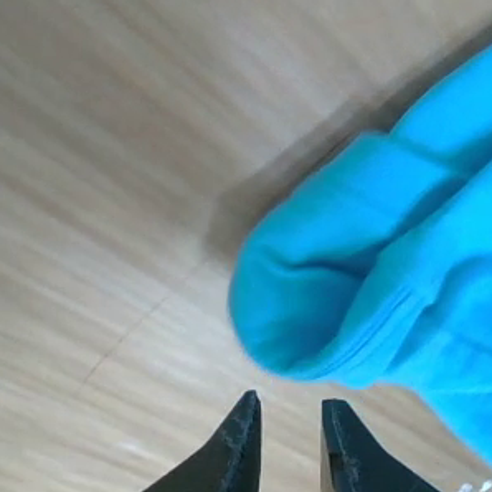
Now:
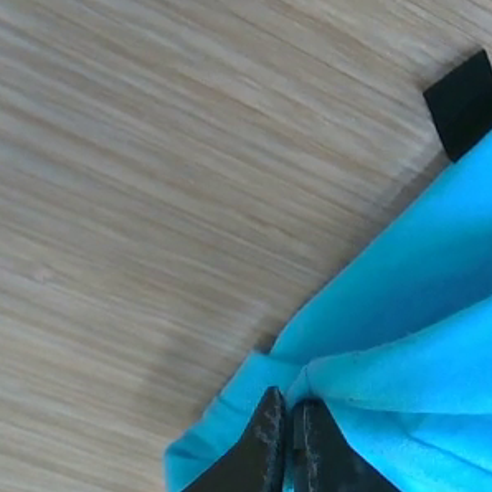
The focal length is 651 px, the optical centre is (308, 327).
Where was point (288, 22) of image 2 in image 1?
out of view
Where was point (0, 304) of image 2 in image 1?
out of view
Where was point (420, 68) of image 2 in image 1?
out of view
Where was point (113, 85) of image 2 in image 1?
out of view
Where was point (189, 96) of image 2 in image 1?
out of view
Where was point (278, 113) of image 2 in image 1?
out of view
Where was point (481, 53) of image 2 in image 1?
out of view
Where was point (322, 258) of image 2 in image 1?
[437, 24]
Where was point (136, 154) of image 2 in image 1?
out of view
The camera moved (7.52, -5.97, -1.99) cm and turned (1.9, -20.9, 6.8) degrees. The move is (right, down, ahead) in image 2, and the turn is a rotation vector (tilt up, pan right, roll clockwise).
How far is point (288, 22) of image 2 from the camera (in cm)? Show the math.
Same point in image 1: out of view, so can't triangulate
Estimated depth ≈ 13.5 cm
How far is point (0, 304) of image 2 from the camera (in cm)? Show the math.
Same point in image 1: out of view, so can't triangulate
Estimated depth ≈ 16.5 cm
